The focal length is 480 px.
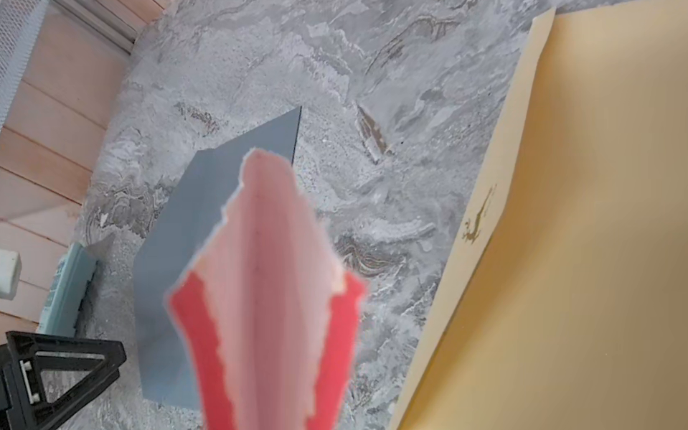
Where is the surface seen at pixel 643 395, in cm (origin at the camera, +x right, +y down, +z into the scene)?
(10.5, 6.1, 18.4)

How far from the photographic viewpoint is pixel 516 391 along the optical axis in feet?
0.684

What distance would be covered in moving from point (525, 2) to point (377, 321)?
179 mm

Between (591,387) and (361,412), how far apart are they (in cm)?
10.7

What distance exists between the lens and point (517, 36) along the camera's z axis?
28.7cm

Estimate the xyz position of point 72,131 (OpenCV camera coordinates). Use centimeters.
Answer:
(-42.4, -12.1, 71.4)

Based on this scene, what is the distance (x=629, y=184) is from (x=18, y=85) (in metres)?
0.763

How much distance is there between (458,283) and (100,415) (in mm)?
372

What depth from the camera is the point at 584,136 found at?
0.781 feet

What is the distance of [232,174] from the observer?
1.391 ft

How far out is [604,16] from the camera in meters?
0.258

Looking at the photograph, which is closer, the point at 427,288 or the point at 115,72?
the point at 427,288

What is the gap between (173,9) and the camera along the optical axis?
0.698 meters

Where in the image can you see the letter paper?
(264,334)

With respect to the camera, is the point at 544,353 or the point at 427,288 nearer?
the point at 544,353

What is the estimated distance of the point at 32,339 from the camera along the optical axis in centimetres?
28.6

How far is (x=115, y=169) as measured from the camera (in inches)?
25.11

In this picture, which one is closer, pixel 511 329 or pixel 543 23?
pixel 511 329
